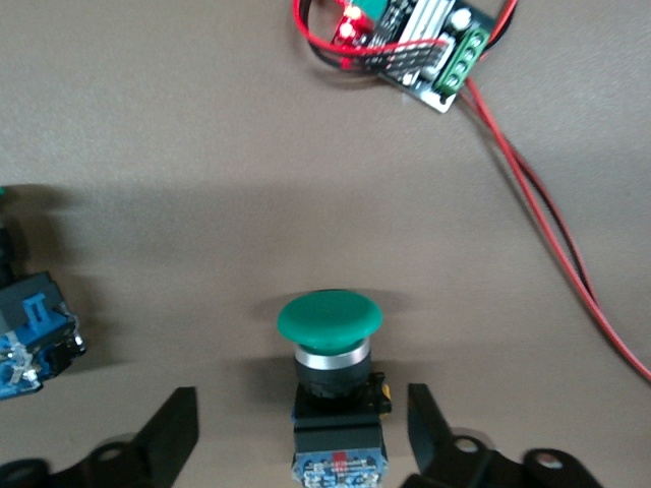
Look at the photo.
Determine whether the green-capped push button at (329,320) is narrower than 1.6 cm. no
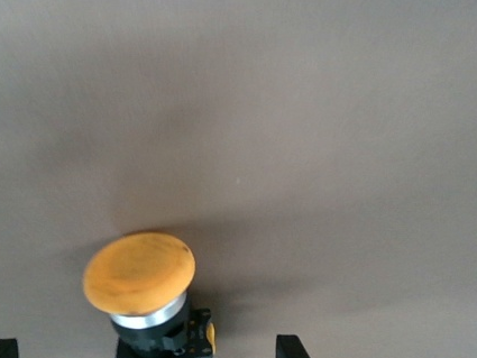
Determine whether the yellow-capped button at (140,272) is narrower than 8 cm. yes
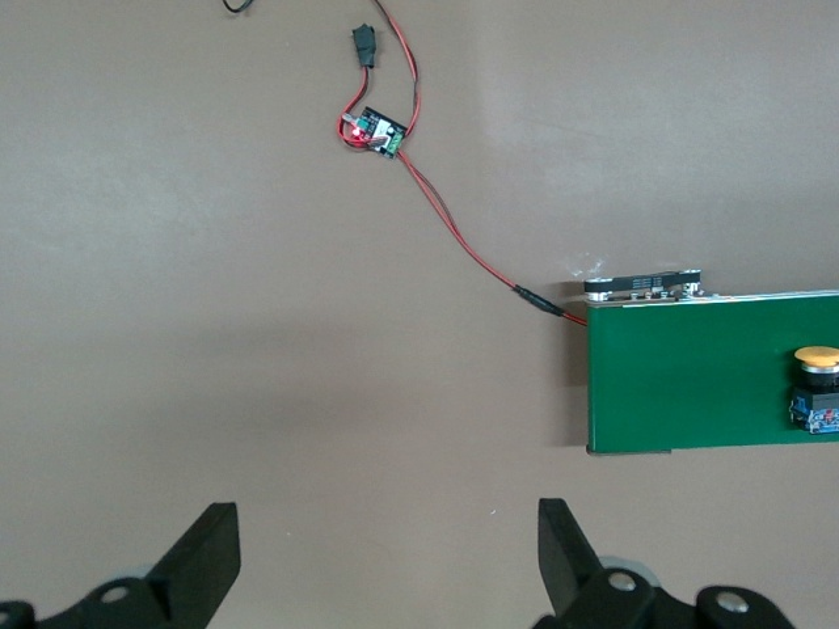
Determine whether the small circuit board at (383,134) is narrower than 2 cm. no
